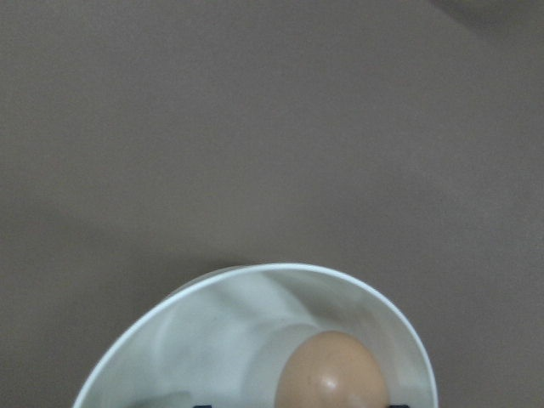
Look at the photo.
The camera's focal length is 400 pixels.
> Where along the depth axis is pixel (526, 79), counting from the camera?
(a) 128 mm
(b) 185 mm
(c) 267 mm
(d) 89 mm
(b)
> Of pixel (41, 165) and pixel (511, 40), which sits deeper in the scene?
(a) pixel (511, 40)
(b) pixel (41, 165)
(a)
> Find the depth of pixel (38, 142).
(a) 239 mm
(b) 154 mm
(b)
> What's the depth of pixel (98, 379) in this frame?
(a) 142 mm
(b) 74 mm
(a)
> Estimate the distance between the camera and pixel (351, 136).
(a) 48 mm
(b) 173 mm
(c) 91 mm
(d) 25 mm
(b)
> what is distance between pixel (98, 379) and pixel (511, 40)
(a) 118 mm
(b) 226 mm
(b)
> Range to pixel (334, 113)?
(a) 590 mm
(b) 318 mm
(c) 171 mm
(c)
